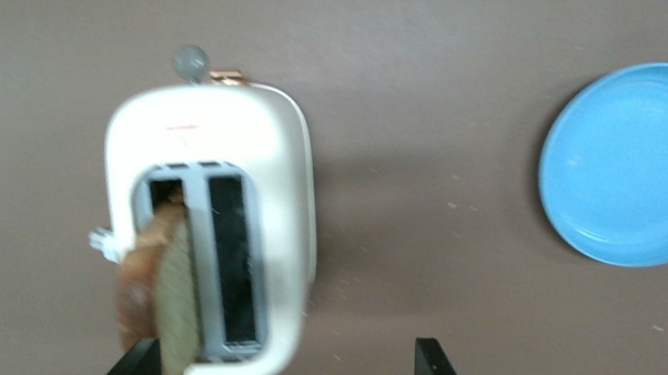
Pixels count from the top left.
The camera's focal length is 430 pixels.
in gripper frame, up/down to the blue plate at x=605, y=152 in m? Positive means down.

-0.071

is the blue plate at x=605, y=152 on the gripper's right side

yes

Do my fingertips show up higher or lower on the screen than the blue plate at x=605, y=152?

lower

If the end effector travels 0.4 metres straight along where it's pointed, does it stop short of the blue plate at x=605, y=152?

no

